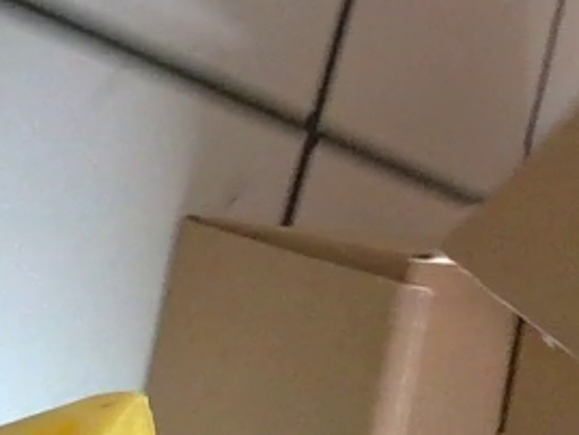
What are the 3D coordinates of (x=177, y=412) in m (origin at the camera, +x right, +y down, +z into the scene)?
(-0.019, 0.033, 0.150)

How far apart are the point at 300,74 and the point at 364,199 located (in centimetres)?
3.8

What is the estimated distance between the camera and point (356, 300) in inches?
5.28

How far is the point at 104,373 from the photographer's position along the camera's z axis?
0.15 m

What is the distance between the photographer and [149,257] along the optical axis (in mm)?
151

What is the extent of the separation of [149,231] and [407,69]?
0.08 m

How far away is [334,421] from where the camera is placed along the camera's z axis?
13.6 centimetres

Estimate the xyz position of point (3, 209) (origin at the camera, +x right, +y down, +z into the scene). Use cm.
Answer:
(-4.2, -0.1, 12.9)

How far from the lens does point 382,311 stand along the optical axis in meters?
0.13

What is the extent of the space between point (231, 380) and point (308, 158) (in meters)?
0.05

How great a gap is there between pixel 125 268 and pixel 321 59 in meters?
0.06

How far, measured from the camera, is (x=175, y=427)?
0.15 metres

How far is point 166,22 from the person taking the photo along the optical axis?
0.14 metres

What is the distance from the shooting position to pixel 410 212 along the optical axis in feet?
0.69

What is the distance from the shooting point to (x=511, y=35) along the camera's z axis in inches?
9.25

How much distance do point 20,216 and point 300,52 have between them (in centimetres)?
6.6

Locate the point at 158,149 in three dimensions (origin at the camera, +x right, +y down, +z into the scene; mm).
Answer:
(-22, -12, 148)
